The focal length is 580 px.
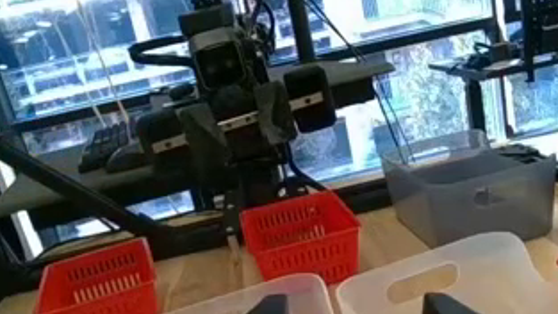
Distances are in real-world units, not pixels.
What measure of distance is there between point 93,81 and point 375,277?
2668mm

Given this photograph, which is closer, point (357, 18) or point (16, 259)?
point (16, 259)

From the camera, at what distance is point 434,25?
3.083 m

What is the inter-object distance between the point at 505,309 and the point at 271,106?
266 millimetres

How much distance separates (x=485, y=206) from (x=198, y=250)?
1.178ft

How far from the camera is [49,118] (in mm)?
2839

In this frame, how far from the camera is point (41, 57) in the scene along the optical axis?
2804 millimetres

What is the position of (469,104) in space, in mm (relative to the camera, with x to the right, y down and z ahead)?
(798, -217, 2440)

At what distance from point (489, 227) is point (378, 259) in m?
0.116

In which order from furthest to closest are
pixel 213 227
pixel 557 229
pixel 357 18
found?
pixel 357 18 → pixel 213 227 → pixel 557 229

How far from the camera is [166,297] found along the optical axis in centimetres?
62.0

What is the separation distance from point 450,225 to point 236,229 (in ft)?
0.875

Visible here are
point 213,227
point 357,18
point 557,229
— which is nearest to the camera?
point 557,229

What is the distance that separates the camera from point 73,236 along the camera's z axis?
0.840 metres

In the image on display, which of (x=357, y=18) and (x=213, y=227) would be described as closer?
(x=213, y=227)

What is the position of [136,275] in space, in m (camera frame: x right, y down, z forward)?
(-0.153, 0.128, 0.624)

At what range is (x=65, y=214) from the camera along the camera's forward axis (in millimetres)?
808

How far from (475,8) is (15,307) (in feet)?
9.518

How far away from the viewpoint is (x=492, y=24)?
309.7 cm

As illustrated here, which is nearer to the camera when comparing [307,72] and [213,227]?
[307,72]

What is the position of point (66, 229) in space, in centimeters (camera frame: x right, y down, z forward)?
(-30.9, 10.7, 85.4)

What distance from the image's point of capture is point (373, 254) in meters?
0.604

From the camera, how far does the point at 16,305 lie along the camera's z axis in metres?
0.709
